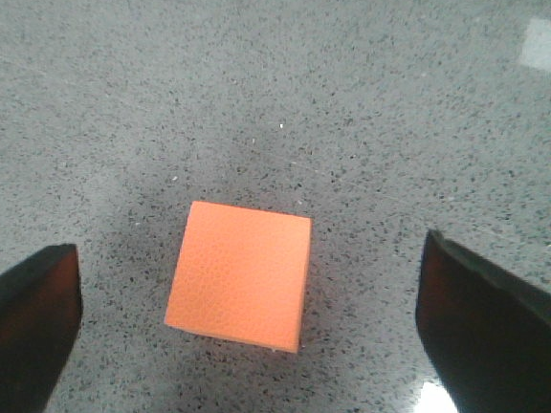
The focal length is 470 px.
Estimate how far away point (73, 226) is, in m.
0.305
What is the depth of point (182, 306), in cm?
21.5
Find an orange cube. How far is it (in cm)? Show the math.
Position in the image: (239, 280)
Opposite edges: (230, 339), (254, 210)
Span in pixels = √((254 − 230)² + (339 − 210)²) = 131 px
Actual span ≈ 6.0 cm
Distance from the camera = focal length × actual span ÷ span in pixels = 470 × 6.0 ÷ 131 = 21.5 cm
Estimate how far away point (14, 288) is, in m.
0.081
